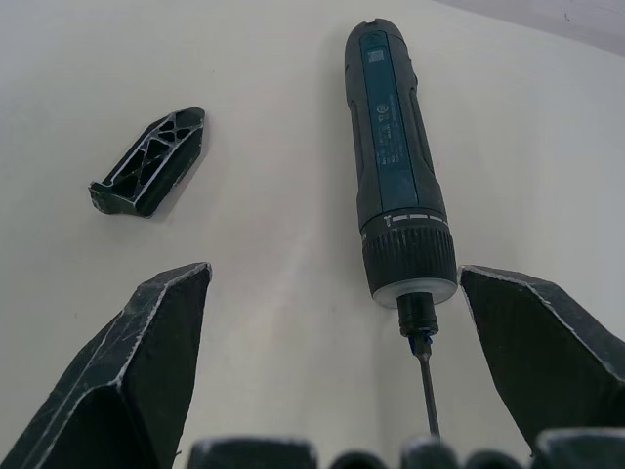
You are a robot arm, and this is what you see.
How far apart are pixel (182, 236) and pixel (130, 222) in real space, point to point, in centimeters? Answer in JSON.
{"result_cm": 2.4}
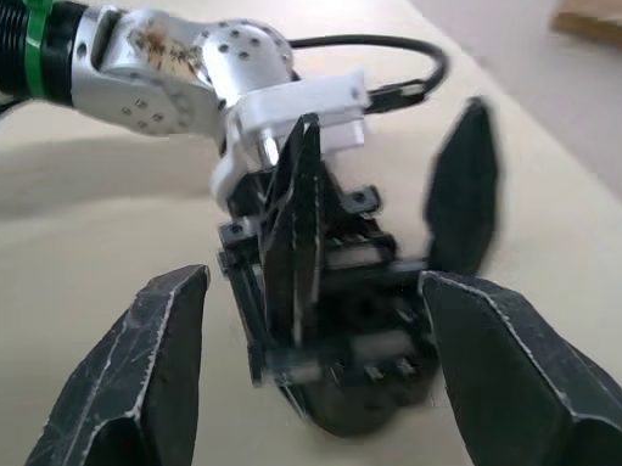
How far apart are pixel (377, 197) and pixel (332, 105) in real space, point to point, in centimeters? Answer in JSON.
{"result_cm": 4.1}
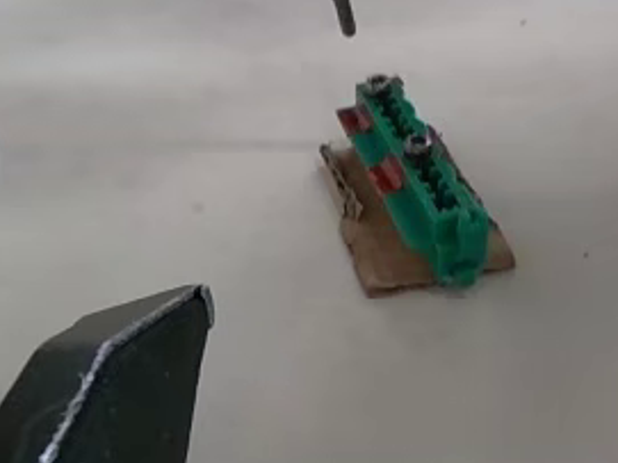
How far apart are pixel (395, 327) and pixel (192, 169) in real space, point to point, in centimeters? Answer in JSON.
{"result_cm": 5.7}
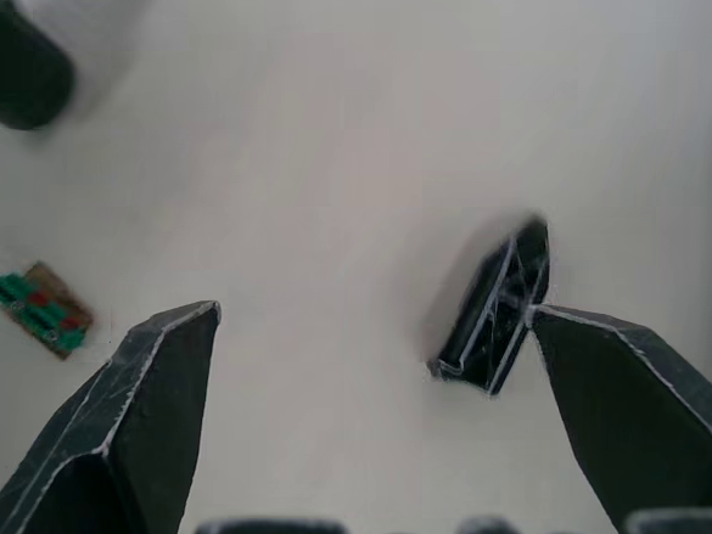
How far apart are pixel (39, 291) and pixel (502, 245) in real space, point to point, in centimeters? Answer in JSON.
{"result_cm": 19.4}
